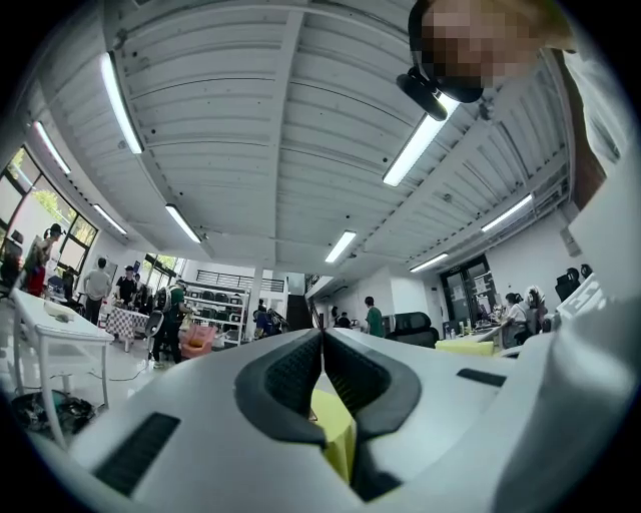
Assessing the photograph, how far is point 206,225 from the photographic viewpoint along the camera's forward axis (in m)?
2.67

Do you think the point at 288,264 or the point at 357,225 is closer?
the point at 357,225

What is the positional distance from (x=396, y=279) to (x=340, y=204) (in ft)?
9.57

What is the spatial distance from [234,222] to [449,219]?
4167mm

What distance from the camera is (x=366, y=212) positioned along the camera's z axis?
2395mm

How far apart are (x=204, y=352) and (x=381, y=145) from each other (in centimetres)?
413.8

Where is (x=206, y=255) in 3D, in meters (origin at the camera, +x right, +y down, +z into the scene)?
(-3.123, 0.034, 3.590)

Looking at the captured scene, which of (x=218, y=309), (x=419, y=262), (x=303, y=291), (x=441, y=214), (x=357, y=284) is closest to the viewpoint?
(x=441, y=214)

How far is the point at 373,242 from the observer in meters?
2.92

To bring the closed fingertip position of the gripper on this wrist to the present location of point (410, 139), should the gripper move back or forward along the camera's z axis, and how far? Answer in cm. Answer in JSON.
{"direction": "forward", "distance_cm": 91.0}

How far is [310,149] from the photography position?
4.834 feet

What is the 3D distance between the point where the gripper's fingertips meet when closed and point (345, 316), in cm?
535.9

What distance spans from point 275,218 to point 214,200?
1.08 m

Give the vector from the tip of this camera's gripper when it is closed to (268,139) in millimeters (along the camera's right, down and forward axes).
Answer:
(-555, -1292, 1229)

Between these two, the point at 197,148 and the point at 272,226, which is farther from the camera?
the point at 272,226

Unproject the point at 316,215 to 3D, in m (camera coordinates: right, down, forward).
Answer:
(-0.048, -0.660, 2.496)

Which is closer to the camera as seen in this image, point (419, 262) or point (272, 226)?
point (272, 226)

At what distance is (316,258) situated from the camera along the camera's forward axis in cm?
401.5

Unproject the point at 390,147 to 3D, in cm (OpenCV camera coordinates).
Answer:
(78.5, -119.9, 138.3)

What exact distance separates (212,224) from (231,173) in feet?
4.79

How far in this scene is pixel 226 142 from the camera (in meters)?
1.30

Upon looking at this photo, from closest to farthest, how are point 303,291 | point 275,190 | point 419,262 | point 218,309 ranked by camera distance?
point 275,190 < point 218,309 < point 419,262 < point 303,291

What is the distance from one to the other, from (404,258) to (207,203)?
473.0 centimetres

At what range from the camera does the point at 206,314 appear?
282.7cm

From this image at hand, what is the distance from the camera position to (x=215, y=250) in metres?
3.62

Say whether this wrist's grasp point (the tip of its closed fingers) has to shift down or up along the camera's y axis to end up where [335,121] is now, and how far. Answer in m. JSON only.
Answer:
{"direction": "up", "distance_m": 1.361}

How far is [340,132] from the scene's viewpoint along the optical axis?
1.29 meters
